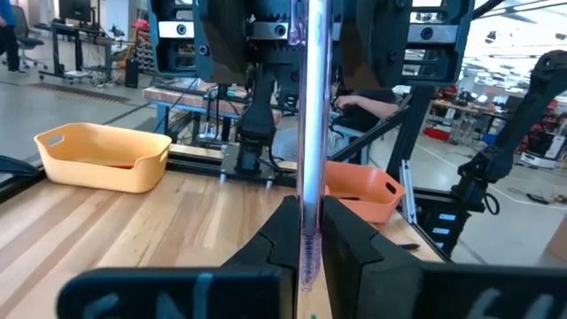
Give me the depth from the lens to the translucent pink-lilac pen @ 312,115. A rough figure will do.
104 mm
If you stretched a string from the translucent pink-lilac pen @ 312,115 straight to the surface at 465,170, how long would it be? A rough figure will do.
817 mm
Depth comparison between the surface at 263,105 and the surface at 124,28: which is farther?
the surface at 124,28
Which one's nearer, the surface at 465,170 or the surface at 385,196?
the surface at 385,196
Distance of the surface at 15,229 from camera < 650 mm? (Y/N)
Y
